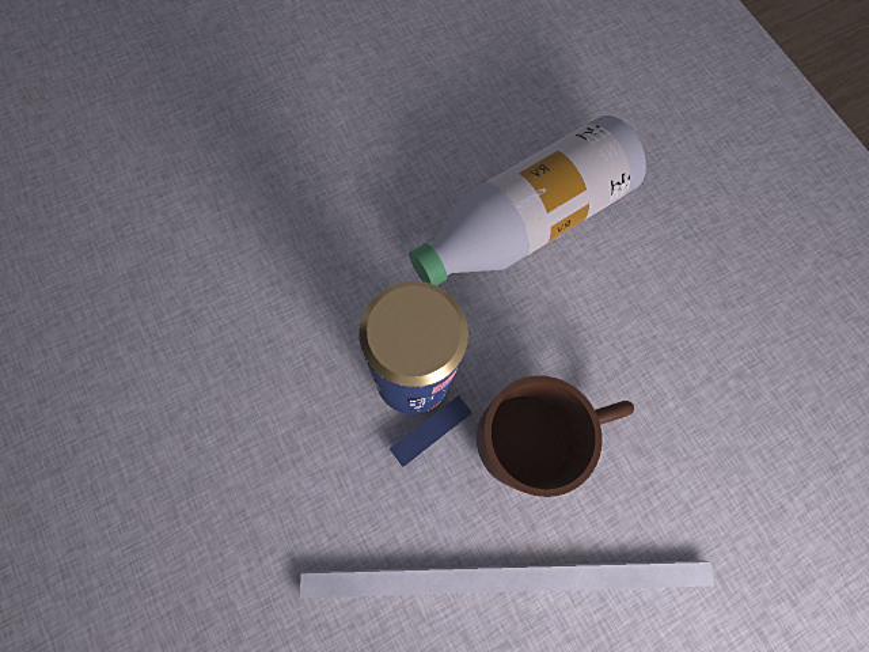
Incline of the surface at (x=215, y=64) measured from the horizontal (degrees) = 0
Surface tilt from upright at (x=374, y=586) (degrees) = 90
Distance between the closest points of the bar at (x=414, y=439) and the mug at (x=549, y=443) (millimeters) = 7
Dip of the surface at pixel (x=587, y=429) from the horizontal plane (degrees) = 88
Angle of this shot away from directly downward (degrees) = 16
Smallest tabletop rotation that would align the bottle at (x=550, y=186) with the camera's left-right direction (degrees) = 33
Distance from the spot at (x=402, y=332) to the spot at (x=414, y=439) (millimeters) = 131
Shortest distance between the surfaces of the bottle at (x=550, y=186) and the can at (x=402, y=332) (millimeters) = 34
